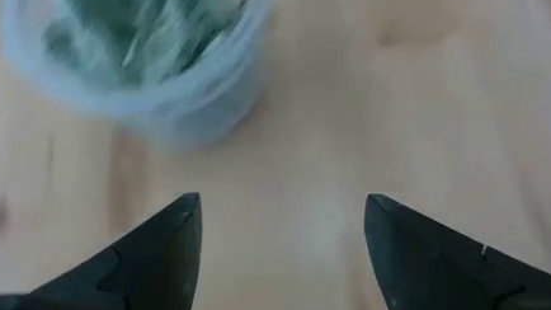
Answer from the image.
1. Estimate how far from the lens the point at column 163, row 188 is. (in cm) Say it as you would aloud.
twenty-one centimetres
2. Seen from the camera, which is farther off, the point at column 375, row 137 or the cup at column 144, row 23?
the point at column 375, row 137
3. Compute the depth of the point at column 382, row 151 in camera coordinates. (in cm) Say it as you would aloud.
twenty-one centimetres
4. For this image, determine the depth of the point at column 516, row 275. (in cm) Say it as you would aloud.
seven centimetres
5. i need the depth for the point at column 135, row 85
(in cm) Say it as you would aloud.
fifteen centimetres
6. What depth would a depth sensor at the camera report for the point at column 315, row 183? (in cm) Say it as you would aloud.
twenty centimetres
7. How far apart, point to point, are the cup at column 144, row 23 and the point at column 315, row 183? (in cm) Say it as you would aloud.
eleven centimetres
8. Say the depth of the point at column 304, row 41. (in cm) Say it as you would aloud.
twenty-three centimetres
